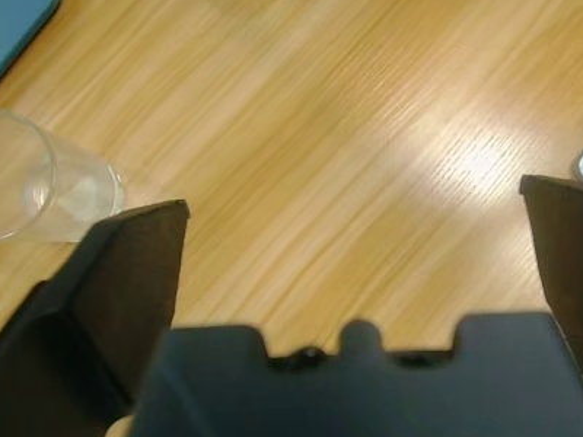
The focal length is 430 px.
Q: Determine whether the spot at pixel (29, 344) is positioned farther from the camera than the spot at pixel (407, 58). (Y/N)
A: N.
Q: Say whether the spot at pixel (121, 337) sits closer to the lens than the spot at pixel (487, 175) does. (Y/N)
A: Y.
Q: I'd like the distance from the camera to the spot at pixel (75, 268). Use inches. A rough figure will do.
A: About 3 inches.
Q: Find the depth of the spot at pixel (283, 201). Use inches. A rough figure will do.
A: About 13 inches.
